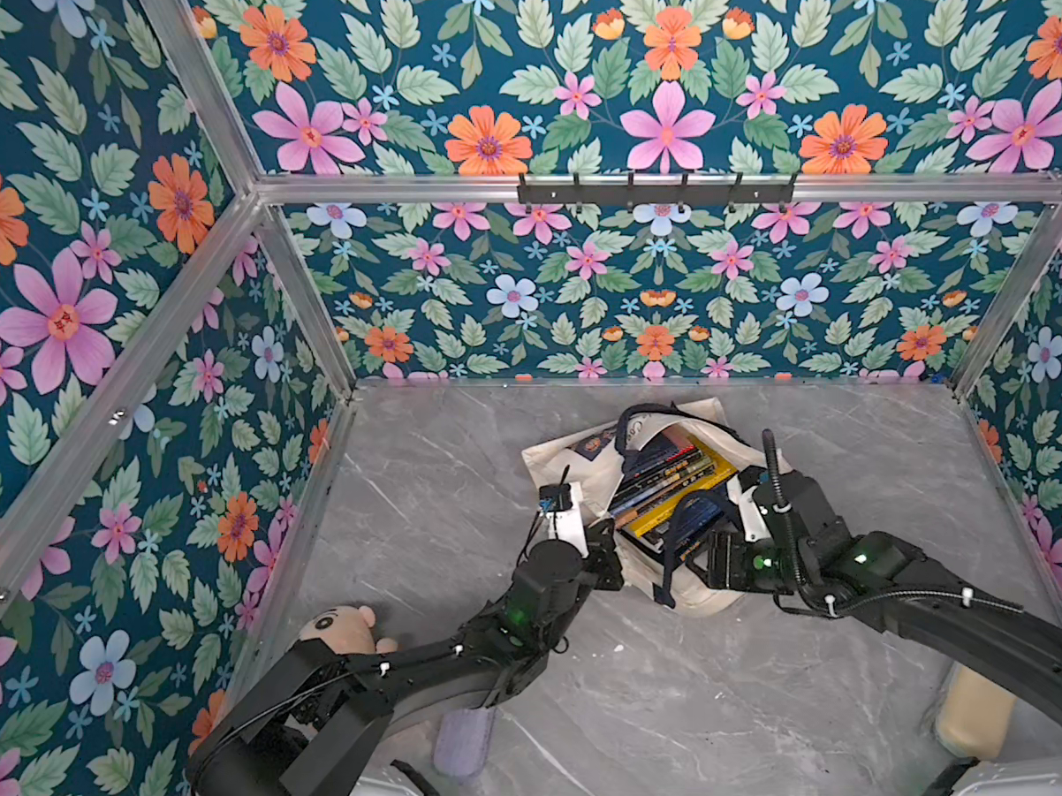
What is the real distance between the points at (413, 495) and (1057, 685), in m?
0.90
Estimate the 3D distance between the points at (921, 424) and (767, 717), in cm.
61.5
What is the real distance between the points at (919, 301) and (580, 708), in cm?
87.2
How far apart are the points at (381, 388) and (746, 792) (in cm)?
93.5
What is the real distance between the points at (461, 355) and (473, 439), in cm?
17.7
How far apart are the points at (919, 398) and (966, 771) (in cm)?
72.2
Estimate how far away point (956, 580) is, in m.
0.55
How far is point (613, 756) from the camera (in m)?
0.82
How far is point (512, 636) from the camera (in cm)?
67.5
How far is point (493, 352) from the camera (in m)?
1.22
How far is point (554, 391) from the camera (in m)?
1.22
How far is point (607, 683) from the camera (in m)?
0.88
